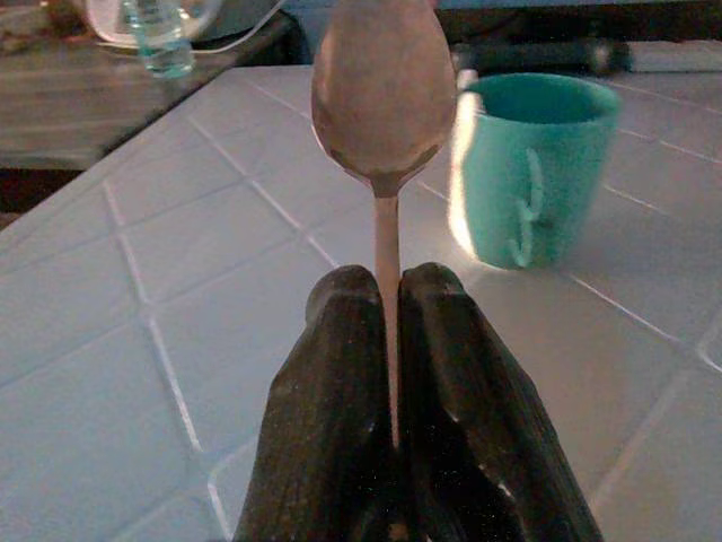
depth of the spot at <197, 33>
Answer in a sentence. The estimated depth of the spot at <197, 33> from the camera is 696mm.
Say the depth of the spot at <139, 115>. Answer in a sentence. Measured from the camera, the spot at <139, 115> is 531mm away.
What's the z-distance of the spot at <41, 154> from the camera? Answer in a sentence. By my estimate, the spot at <41, 154> is 465mm from the camera.
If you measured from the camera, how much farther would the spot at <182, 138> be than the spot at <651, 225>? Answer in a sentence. The difference in camera distance, the spot at <182, 138> minus the spot at <651, 225>, is 171mm.
